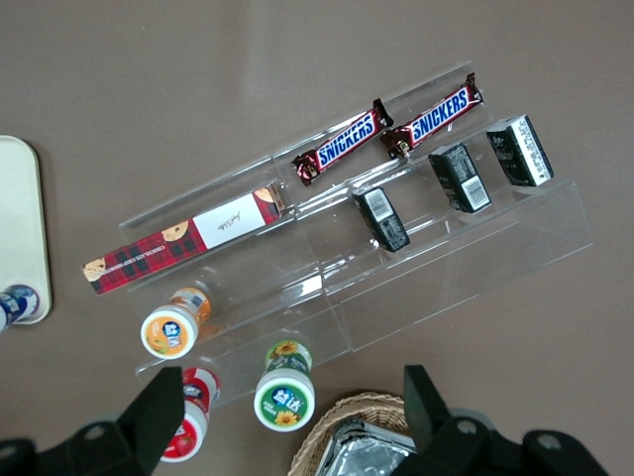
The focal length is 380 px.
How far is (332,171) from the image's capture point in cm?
52.4

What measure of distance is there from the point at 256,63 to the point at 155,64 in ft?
0.441

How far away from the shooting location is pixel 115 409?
58.8cm

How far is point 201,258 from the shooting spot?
546 mm

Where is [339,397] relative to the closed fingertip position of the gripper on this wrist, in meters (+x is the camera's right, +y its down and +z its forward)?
(0.038, 0.194, 0.439)

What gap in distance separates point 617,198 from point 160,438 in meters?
0.654

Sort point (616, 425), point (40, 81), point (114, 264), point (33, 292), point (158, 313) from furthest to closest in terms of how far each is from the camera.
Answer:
1. point (616, 425)
2. point (33, 292)
3. point (40, 81)
4. point (114, 264)
5. point (158, 313)

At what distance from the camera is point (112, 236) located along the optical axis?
54.2 centimetres

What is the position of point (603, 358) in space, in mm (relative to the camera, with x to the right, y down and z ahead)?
(442, 188, 591)

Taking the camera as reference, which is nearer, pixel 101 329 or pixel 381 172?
pixel 381 172

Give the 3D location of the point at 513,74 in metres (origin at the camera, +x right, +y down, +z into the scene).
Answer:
(0.262, -0.223, 0.515)

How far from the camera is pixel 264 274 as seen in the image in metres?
0.553

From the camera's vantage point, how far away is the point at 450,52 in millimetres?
508

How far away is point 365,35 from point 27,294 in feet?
1.943

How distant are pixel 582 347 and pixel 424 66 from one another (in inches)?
19.21

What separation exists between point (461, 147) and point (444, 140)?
131 millimetres

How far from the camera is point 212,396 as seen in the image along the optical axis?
401 millimetres

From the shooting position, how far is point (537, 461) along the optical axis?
0.086 m

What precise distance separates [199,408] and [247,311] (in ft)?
0.645

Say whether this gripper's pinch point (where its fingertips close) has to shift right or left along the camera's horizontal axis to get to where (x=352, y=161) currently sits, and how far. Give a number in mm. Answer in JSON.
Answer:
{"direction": "right", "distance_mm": 52}

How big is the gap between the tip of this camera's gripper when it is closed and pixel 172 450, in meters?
0.270

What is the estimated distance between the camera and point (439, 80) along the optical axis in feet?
1.682

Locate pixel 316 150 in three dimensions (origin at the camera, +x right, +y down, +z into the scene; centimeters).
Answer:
(-0.6, -11.2, 48.3)

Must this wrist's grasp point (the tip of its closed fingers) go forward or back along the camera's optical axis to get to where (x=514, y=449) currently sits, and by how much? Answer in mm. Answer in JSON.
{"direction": "back", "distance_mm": 60}

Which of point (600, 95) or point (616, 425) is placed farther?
point (616, 425)

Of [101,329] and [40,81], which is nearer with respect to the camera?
[40,81]

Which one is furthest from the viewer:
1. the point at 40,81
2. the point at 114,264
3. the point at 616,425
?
the point at 616,425
